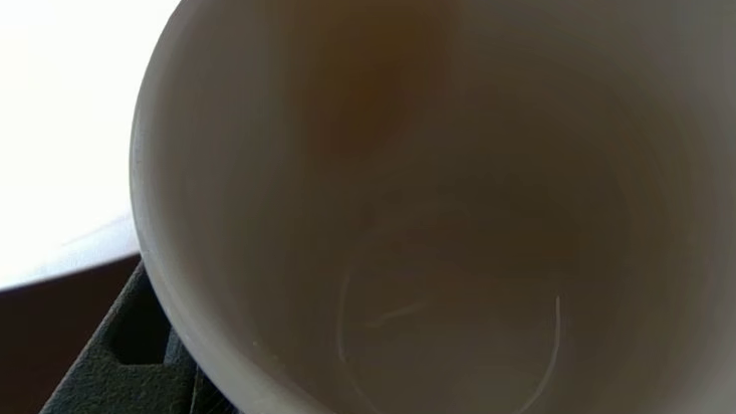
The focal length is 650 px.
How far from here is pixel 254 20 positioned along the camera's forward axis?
8.8 cm

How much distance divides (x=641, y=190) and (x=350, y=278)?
62 mm

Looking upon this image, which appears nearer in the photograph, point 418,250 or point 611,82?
point 611,82

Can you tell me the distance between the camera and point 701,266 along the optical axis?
9.4 centimetres

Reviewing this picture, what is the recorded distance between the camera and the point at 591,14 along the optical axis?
9.5 centimetres

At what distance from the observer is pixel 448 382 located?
0.133 meters

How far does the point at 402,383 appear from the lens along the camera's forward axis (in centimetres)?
13.4

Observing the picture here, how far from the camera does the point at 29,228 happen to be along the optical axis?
13.78 inches

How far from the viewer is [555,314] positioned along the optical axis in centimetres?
13.3

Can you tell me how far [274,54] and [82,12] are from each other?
17.1 cm

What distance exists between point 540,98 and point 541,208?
0.027 metres

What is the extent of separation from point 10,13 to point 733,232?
225mm

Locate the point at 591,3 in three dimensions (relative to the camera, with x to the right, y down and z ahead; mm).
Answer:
(34, -31, 94)

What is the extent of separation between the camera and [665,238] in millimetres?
104

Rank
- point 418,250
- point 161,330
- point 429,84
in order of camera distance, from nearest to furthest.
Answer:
1. point 161,330
2. point 429,84
3. point 418,250

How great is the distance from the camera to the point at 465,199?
0.136 m

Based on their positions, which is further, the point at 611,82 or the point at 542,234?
the point at 542,234

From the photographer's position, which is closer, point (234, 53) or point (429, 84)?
point (234, 53)

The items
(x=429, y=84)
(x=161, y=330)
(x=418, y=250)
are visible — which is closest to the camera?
(x=161, y=330)

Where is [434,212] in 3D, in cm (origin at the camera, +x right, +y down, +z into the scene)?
(1.4, 0.1, 13.8)

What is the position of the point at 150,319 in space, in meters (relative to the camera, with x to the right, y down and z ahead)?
(-0.027, 0.014, 0.084)

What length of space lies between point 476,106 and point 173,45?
0.199 ft
